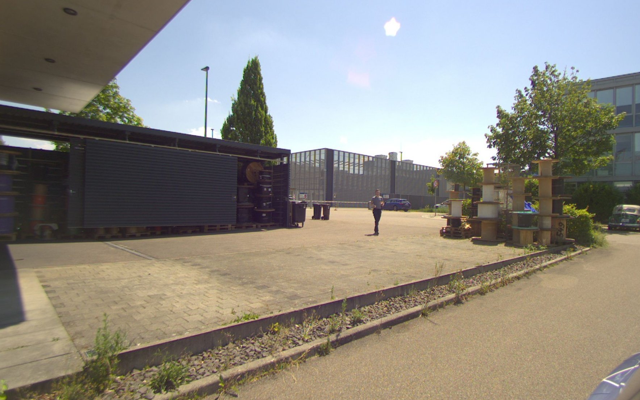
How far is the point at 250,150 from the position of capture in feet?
54.5

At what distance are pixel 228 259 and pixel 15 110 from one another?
804 cm

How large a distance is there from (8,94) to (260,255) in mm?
11338

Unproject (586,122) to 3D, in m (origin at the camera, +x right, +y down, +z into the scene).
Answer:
(16.44, -4.60, 21.98)

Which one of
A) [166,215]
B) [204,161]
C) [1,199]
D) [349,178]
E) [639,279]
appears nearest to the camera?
[639,279]

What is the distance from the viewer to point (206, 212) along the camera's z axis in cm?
1413

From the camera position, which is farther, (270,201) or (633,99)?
(633,99)

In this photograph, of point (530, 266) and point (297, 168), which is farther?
point (297, 168)

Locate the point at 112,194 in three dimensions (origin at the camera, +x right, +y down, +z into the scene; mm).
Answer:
(-6843, -158, 12004)

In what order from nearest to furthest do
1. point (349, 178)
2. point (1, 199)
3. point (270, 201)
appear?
1. point (1, 199)
2. point (270, 201)
3. point (349, 178)

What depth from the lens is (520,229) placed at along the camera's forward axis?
12.5 meters

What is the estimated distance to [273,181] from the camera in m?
18.0

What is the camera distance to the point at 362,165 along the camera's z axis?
62157 mm

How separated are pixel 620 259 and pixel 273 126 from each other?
1747 cm

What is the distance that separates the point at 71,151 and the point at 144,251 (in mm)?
4959

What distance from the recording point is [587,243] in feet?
41.2

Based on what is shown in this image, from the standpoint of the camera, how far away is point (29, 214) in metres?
11.6

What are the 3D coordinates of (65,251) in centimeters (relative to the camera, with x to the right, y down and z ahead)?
(-603, 117, 863)

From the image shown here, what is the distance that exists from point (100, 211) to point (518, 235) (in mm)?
14185

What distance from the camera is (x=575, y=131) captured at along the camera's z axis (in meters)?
24.7

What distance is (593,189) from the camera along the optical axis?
83.9 ft

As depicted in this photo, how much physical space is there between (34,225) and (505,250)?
14.2m
